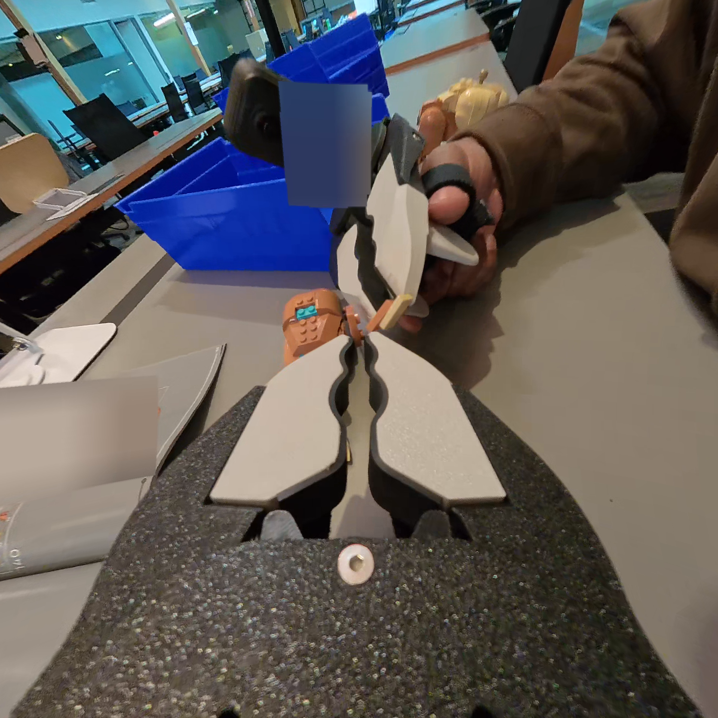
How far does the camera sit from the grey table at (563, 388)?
18.1 cm.
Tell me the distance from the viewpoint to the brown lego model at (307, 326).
21.9 cm.
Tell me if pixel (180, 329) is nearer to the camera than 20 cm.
No.
